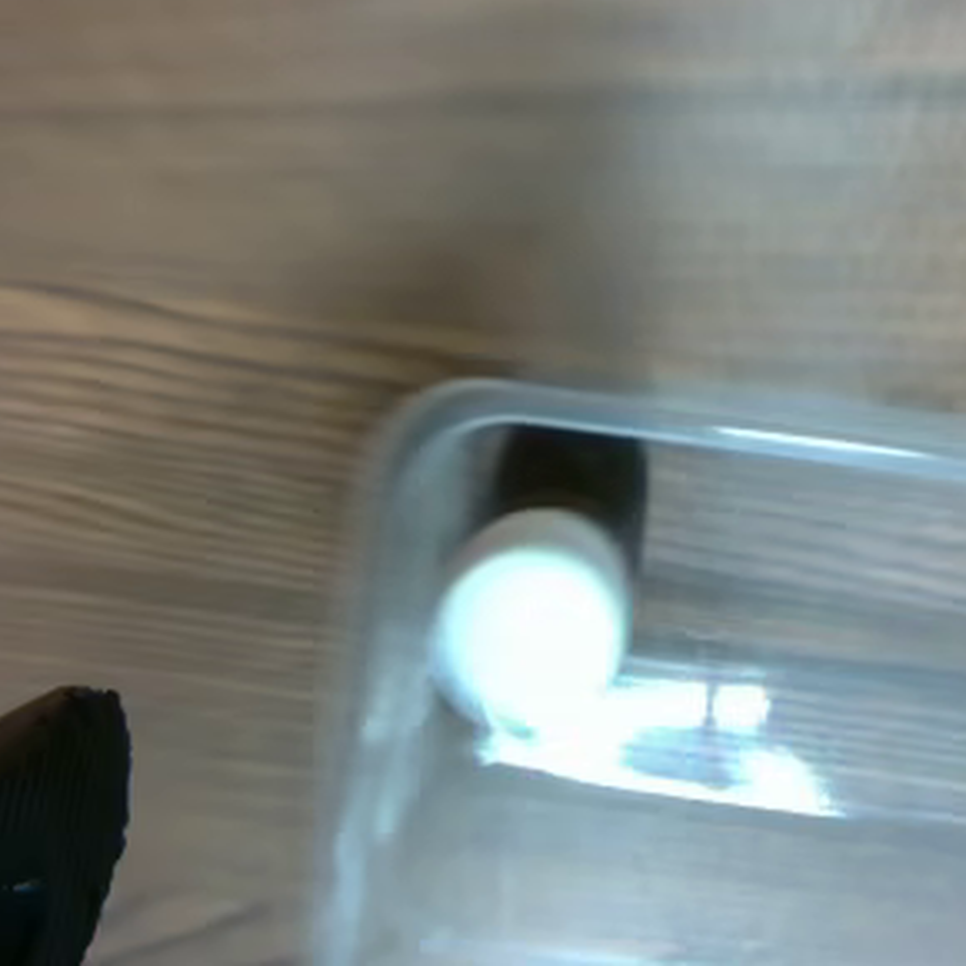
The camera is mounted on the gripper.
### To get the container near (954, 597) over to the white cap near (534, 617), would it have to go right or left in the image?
left

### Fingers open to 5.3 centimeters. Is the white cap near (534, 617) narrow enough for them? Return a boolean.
true

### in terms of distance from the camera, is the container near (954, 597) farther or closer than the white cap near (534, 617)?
farther

